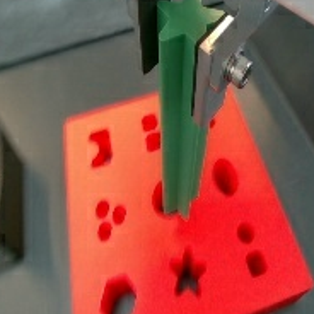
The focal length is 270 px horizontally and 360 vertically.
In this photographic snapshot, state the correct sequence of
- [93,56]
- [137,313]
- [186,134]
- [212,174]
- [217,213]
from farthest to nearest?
[93,56] > [212,174] > [217,213] > [137,313] > [186,134]

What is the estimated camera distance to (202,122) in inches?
5.25

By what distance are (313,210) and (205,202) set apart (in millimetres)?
152

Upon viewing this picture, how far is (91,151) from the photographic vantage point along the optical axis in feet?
1.10

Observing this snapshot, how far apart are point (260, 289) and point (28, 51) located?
474 mm

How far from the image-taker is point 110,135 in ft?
1.13

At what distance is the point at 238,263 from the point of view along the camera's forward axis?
268mm

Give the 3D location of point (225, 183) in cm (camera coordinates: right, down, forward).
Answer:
(8.8, 2.5, 34.0)

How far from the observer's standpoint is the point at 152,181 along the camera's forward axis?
1.027 ft

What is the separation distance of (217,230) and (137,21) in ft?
0.66

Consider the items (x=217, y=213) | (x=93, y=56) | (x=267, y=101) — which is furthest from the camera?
(x=93, y=56)

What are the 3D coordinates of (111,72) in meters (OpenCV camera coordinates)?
(-0.079, -0.112, 0.464)

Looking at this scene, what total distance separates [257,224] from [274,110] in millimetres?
184

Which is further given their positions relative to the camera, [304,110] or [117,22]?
[117,22]

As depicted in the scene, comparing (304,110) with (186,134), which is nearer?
(186,134)

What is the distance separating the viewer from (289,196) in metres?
0.35

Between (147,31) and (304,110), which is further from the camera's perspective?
(304,110)

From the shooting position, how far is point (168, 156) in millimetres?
186

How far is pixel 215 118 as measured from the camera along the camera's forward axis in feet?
1.14

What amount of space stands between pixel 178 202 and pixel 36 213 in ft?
0.73

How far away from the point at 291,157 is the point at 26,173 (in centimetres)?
37.8

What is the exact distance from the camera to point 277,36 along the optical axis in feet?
1.39

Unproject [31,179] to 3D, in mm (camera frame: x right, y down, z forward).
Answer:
(-177, 24, 381)
